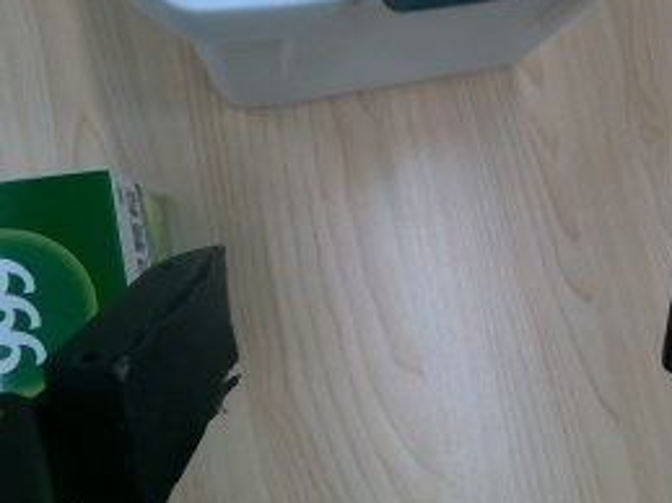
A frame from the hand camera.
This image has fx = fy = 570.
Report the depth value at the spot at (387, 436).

27.2 cm

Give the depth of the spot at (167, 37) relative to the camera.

27.2 cm

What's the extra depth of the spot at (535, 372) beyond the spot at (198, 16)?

13.6 cm

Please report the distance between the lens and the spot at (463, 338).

27.7 cm

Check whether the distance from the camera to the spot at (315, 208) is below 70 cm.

Yep

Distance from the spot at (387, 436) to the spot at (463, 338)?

6.0 cm

